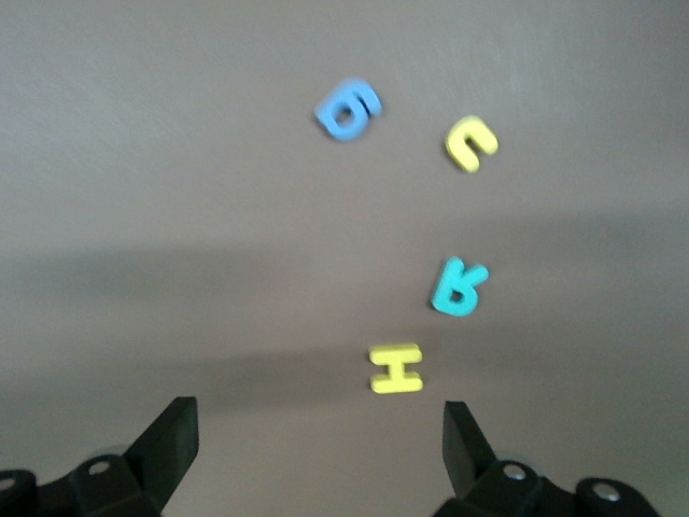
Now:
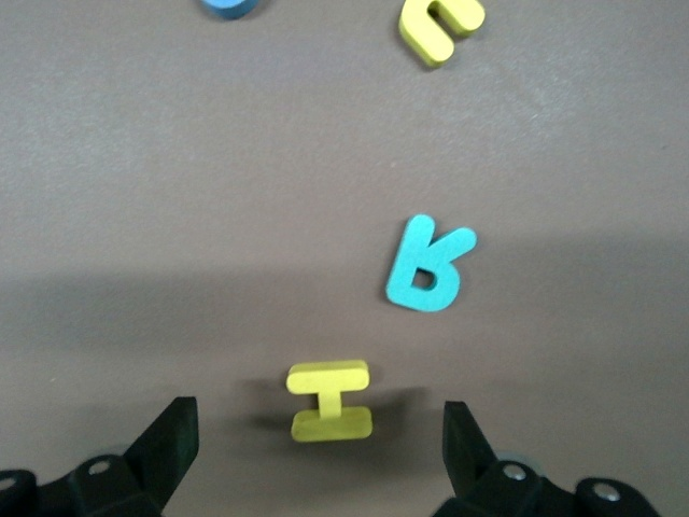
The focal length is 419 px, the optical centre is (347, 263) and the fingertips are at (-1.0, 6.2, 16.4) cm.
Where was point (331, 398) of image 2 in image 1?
[397, 367]
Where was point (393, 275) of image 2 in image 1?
[436, 293]
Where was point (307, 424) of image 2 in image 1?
[381, 383]
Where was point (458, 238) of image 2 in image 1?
[477, 272]
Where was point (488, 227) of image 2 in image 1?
[495, 266]
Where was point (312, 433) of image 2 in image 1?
[385, 388]
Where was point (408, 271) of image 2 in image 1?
[446, 291]
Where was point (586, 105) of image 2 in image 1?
[558, 193]
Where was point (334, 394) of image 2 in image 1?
[399, 365]
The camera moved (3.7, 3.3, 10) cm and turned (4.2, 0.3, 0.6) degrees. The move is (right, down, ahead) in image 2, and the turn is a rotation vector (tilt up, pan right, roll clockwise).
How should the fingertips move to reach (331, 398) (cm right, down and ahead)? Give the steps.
In image 1: (397, 367)
Lens distortion: small
Without the rotation = (397, 367) rotated by (-4.2, -0.3, -0.6) degrees = (397, 400)
Disparity in x = 397 - 331 = 66 px
Pixels from centre = 397 - 347 = 50 px
Depth = (focal length * move right - pixels from centre * move ahead) / disparity = (419 * 3.7 - 50 * 10) / 66 = (1550.3 - 500) / 66 = 1050.3 / 66 = 15.9 cm
Right of the camera = (x - centre x) * depth / focal length = (331 - 347) * 15.9 / 419 = -0.6 cm
Down from the camera = (y - centre y) * depth / focal length = (398 - 263) * 15.9 / 419 = 5.1 cm
Offset = (right, down, depth) - fingertips = (-0.6, 5.1, 15.9) - (-1.0, 6.2, 16.4) = (0.4, -1.1, -0.5) cm
Between the fingers? maybe
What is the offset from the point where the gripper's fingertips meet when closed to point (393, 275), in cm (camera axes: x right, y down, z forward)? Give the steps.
In image 1: (436, 293)
Lens distortion: small
Without the rotation = (436, 293) rotated by (-4.2, -0.3, -0.6) degrees = (435, 323)
Disparity in y = 323 - 275 = 48 px
Pixels from centre = 323 - 263 = 60 px
Depth = (focal length * move down - pixels from centre * move ahead) / disparity = (419 * 3.3 - 60 * 10) / 48 = (1382.7 - 600) / 48 = 782.7 / 48 = 16.3 cm
Right of the camera = (x - centre x) * depth / focal length = (393 - 347) * 16.3 / 419 = 1.8 cm
Down from the camera = (y - centre y) * depth / focal length = (275 - 263) * 16.3 / 419 = 0.5 cm
Offset = (right, down, depth) - fingertips = (1.8, 0.5, 16.3) - (-1.0, 6.2, 16.4) = (2.8, -5.7, -0.1) cm
Between the fingers? no
